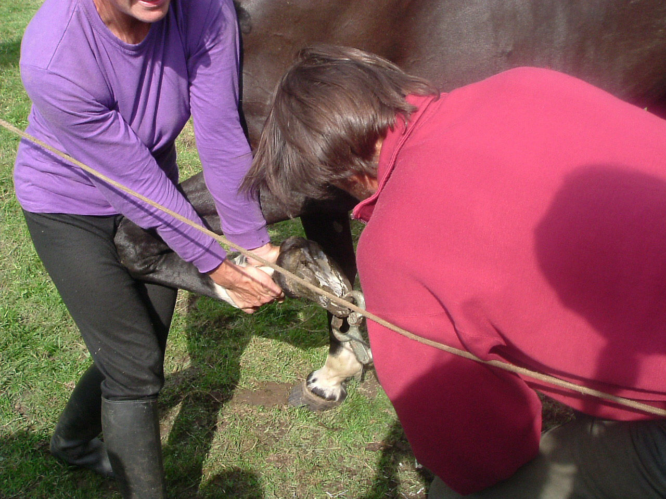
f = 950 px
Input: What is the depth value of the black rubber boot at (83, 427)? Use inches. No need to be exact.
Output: 98 in.
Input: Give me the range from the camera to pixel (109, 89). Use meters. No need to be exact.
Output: 2.03 m.
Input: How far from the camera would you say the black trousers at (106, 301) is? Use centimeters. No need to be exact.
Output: 221 cm.
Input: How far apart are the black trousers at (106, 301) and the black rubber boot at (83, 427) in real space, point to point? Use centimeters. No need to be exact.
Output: 47 cm.
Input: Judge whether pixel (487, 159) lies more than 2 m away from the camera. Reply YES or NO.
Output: NO.
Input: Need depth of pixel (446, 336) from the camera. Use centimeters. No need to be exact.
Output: 175 cm.
